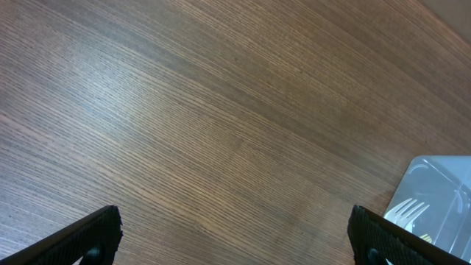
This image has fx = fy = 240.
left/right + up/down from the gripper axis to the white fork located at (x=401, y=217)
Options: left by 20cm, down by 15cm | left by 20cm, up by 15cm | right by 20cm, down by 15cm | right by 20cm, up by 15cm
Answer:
right by 20cm, down by 15cm
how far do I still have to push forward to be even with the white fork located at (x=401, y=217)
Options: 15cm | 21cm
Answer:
15cm
